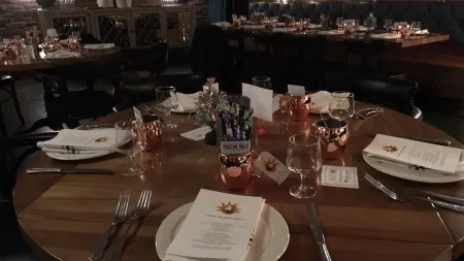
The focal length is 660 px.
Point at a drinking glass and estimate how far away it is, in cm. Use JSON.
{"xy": [303, 161], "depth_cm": 150.0}
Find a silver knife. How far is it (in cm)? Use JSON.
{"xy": [69, 171], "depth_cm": 161.5}
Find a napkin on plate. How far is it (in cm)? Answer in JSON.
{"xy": [81, 141], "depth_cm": 175.7}
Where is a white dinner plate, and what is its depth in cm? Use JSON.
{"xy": [77, 155], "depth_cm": 169.7}
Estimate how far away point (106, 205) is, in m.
1.462
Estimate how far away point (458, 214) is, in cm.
139.1
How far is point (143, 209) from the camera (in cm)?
142.7
